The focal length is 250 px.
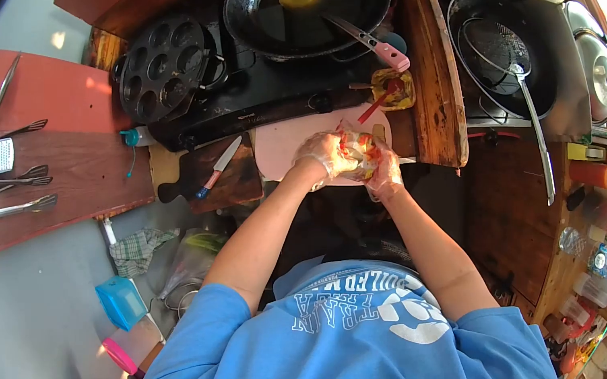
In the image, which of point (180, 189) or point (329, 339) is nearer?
point (329, 339)

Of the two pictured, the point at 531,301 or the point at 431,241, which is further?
the point at 531,301

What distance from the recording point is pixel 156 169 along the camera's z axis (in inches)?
26.94

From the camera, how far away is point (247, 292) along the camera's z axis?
34.8 cm

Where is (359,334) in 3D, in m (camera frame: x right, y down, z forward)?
(0.061, 0.164, 0.241)

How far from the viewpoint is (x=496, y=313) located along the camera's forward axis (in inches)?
8.49

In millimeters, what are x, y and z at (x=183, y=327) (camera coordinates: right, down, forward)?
(-152, 164, 243)

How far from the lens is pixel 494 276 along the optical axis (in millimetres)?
828

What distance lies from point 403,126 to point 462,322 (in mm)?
474

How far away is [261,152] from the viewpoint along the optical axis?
635 millimetres

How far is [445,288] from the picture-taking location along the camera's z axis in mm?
327

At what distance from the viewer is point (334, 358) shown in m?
0.203

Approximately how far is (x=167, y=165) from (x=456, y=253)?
2.509 feet

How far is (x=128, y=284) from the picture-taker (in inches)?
21.32

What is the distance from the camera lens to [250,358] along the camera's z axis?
205mm

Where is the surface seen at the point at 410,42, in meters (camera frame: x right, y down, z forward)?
(0.226, -0.330, 0.440)

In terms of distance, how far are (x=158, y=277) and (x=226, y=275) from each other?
619 millimetres

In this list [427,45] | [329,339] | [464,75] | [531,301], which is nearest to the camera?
[329,339]

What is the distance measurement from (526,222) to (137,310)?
134.1cm

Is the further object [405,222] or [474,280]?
[405,222]

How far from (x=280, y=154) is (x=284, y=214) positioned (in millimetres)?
251

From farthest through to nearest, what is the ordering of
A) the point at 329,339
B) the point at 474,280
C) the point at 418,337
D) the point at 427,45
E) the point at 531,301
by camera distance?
the point at 531,301 → the point at 427,45 → the point at 474,280 → the point at 329,339 → the point at 418,337

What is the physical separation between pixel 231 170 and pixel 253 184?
77mm
